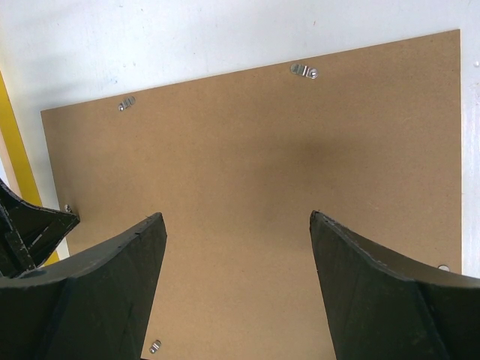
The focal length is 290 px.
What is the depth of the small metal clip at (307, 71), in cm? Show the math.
Actual size ≈ 2.2 cm
Endpoints: (291, 67), (317, 74)
Size in pixels = √((317 - 291)² + (74 - 67)²) = 27 px
Depth = focal length · actual size / size in pixels = 290 · 2.2 / 27 = 23.6 cm
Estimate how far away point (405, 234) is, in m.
0.225
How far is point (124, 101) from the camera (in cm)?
29.2
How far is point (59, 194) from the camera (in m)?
0.342
